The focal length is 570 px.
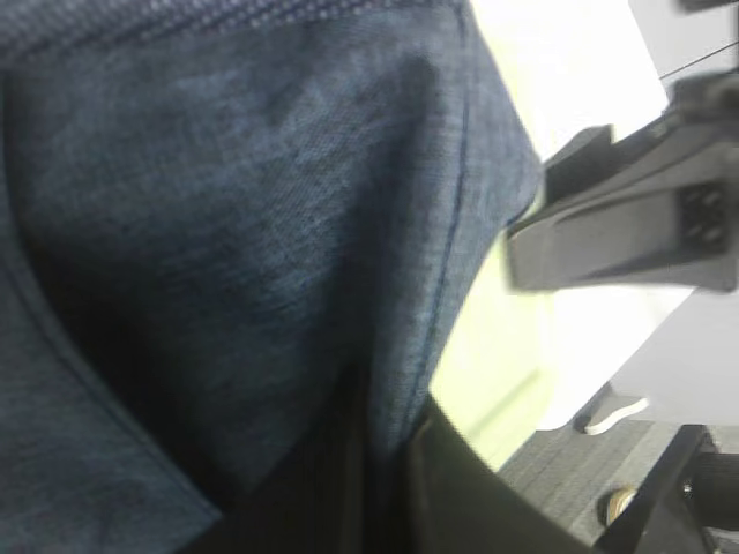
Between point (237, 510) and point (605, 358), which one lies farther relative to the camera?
point (605, 358)

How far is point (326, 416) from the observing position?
0.10 metres

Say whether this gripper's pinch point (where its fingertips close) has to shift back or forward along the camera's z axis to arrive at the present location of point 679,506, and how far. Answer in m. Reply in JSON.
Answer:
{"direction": "forward", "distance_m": 0.408}

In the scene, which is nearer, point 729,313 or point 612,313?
point 612,313

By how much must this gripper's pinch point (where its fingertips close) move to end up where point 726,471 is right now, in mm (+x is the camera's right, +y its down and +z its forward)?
(328, 162, 410)

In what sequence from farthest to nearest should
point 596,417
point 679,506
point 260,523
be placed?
point 596,417
point 679,506
point 260,523

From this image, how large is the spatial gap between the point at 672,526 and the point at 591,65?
45.3cm

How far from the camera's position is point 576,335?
1.759ft

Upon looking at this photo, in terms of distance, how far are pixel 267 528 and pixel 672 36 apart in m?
1.17

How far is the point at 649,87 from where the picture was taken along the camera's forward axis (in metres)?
0.66

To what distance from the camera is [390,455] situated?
91 mm

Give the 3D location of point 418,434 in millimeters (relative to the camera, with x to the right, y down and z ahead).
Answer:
(8, 28, 89)

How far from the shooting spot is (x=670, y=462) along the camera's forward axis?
1.811ft

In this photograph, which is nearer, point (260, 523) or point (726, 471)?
point (260, 523)

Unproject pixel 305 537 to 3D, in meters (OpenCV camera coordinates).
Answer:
(-0.007, 0.031, 0.063)

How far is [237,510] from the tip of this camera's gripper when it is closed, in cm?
5.4

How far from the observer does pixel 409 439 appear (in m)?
0.09

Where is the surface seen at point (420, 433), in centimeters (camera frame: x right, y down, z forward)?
(0.8, 2.8, 8.9)

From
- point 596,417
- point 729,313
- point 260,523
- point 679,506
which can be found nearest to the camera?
point 260,523

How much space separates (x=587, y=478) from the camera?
58.59 inches

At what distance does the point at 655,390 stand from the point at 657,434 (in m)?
0.23

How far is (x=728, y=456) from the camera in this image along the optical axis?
1.813 feet

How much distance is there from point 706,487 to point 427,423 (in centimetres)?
56.3

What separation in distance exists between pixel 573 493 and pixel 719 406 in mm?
411

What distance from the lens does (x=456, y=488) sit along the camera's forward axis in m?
0.07
